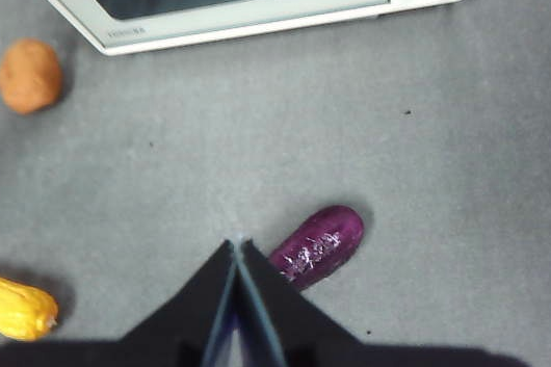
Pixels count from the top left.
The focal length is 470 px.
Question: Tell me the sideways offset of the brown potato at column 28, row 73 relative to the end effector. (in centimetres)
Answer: Left: 22.5 centimeters

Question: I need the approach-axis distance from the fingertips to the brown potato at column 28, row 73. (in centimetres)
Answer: 38.5 centimeters

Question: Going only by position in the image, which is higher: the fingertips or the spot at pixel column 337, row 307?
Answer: The fingertips

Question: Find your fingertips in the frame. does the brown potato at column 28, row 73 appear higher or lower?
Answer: Higher

